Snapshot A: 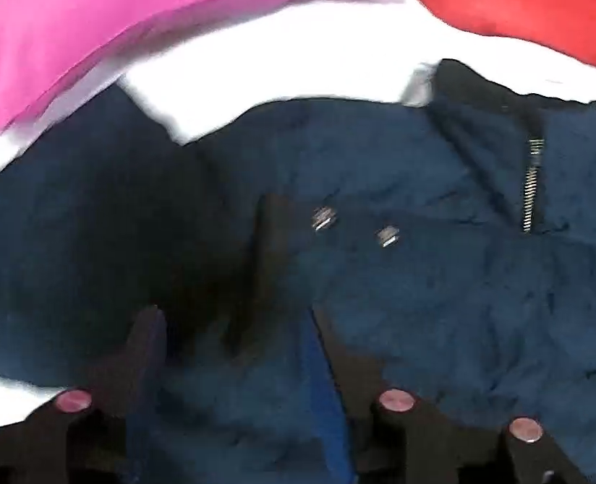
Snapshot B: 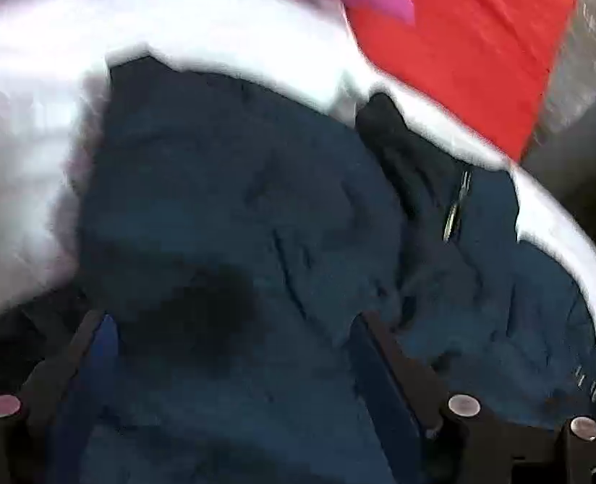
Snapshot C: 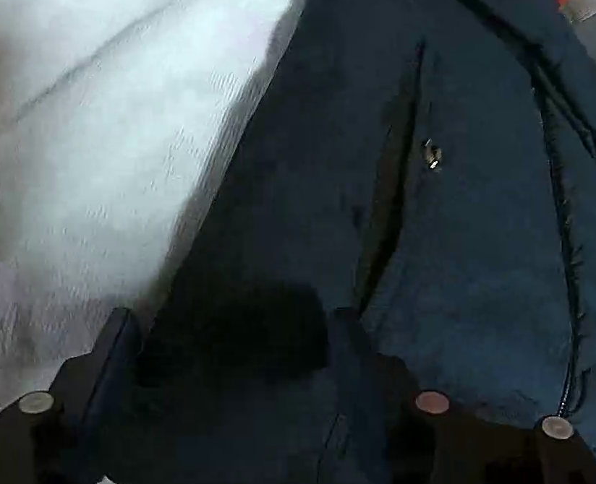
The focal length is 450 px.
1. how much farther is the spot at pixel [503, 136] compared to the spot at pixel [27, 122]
14.5 cm
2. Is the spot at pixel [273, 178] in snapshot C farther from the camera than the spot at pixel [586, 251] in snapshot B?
No
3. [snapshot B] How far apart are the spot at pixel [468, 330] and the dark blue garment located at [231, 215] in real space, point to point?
15.0 cm
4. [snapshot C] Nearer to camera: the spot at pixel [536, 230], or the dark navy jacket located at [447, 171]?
The dark navy jacket located at [447, 171]
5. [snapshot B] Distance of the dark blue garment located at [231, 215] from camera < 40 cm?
Yes
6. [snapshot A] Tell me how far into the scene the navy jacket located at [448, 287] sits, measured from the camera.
27.2 cm
